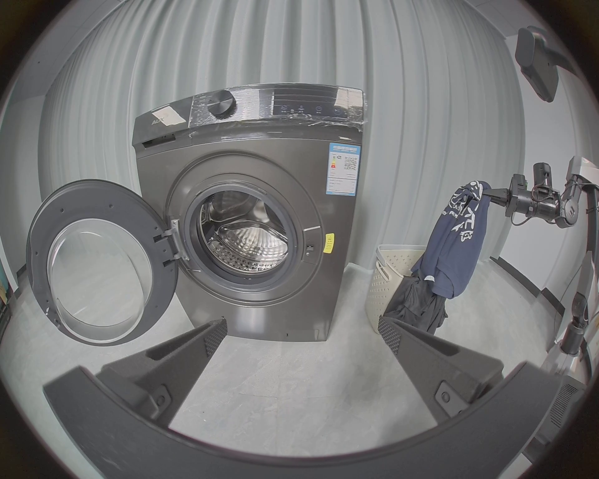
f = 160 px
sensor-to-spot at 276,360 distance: 21 in
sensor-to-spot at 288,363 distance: 21 in
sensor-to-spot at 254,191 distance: 14 in
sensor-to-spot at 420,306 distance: 17 in
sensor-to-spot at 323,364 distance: 21 in
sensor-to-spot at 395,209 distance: 37 in
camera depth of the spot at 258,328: 22 in
